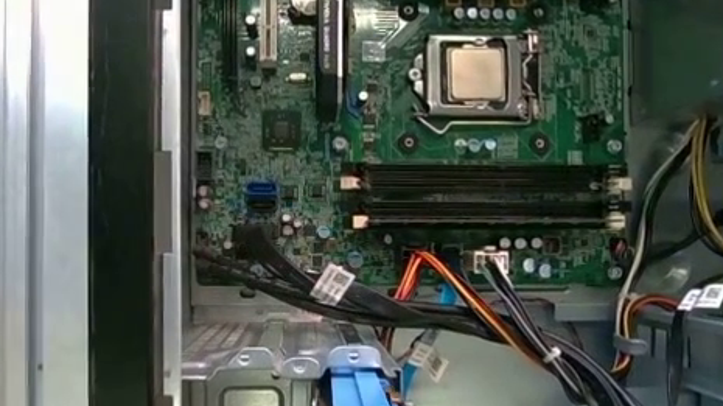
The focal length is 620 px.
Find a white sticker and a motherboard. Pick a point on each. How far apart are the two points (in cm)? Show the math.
White sticker: pixel (335, 279), depth ~ 27.3 cm
Motherboard: pixel (411, 30), depth ~ 34.9 cm
Difference in the image plane ~ 14.4 cm
Depth difference = 34.9 - 27.3 = 7.6 cm
Distance = sqrt(difference in the image plane**2 + depth difference**2) = sqrt(14.4**2 + 7.6**2) = 16.3 cm
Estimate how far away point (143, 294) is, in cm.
18.5
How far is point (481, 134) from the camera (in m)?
0.350
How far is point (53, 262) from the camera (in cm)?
35.7
